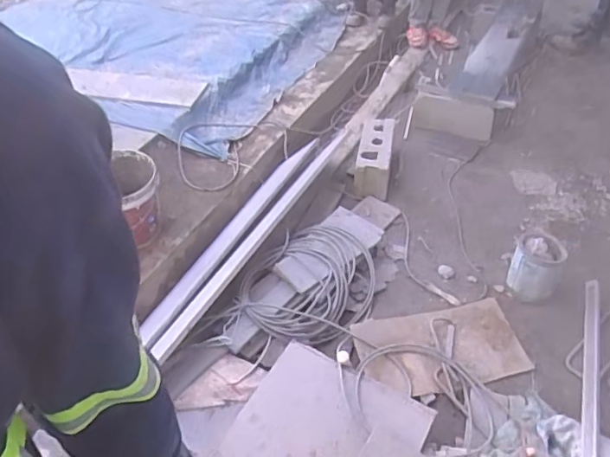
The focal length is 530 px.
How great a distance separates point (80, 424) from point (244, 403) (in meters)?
1.309

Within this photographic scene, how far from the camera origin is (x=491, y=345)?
1691mm

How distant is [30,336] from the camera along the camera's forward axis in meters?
0.185

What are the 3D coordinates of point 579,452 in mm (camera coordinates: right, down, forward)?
(710, 579, 1381)

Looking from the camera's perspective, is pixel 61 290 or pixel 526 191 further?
pixel 526 191

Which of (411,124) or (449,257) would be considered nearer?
(449,257)

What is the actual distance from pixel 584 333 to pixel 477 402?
1.450 feet

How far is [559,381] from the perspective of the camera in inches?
62.97

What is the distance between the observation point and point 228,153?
2.508 meters

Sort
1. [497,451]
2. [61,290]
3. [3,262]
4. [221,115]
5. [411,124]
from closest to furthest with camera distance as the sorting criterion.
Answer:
[3,262], [61,290], [497,451], [411,124], [221,115]

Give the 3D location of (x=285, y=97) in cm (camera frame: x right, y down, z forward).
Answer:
(-10.3, -68.1, 275.6)

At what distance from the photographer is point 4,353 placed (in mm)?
176

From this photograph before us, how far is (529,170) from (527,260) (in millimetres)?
656

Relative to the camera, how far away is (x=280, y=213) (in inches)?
84.85

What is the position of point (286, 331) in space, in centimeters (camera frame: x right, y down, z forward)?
(-5.9, 33.5, 172.7)

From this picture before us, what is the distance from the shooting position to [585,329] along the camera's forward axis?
170.0 centimetres

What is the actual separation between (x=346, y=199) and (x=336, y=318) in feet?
2.059

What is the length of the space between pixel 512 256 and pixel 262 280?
910mm

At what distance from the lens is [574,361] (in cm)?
164.8

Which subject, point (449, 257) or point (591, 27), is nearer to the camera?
point (449, 257)

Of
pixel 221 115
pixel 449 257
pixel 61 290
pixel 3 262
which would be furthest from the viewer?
pixel 221 115

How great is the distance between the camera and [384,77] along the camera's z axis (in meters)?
2.804

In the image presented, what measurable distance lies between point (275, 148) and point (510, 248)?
1.197 m
